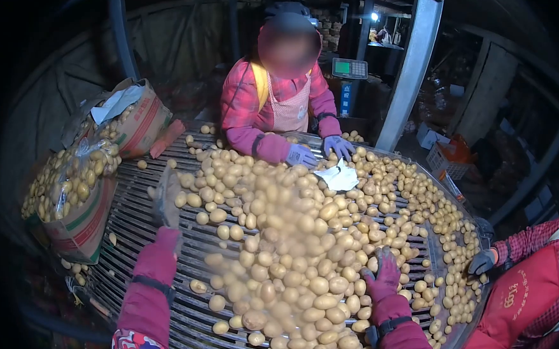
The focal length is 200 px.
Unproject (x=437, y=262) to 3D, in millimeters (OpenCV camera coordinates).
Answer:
(589, 318, 502)

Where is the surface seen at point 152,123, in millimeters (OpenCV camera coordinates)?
(-606, -255, 775)

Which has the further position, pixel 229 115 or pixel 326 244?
pixel 229 115

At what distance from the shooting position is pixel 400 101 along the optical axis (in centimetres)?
65.1

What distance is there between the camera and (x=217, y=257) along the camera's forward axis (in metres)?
0.52

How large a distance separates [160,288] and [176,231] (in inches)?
7.60

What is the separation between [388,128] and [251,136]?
591 mm

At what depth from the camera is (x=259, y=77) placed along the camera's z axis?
0.63 metres

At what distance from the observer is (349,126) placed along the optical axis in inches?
46.59

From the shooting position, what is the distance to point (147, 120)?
2.373 ft

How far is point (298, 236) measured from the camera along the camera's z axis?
539 millimetres

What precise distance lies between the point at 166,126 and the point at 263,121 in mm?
519

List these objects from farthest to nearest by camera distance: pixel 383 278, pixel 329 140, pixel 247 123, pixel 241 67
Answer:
pixel 329 140, pixel 247 123, pixel 241 67, pixel 383 278

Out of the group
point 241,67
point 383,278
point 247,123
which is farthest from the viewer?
point 247,123

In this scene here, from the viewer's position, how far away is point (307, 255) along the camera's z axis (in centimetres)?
48.9

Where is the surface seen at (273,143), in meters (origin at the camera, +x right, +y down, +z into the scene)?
(-0.023, -0.110, 0.684)

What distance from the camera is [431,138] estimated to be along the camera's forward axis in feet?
5.72

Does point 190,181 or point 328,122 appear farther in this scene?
point 328,122

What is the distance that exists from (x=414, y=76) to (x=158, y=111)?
44.96 inches

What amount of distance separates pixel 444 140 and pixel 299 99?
2.02 meters

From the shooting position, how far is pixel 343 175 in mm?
698

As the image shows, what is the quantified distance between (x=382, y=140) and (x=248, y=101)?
0.61 metres
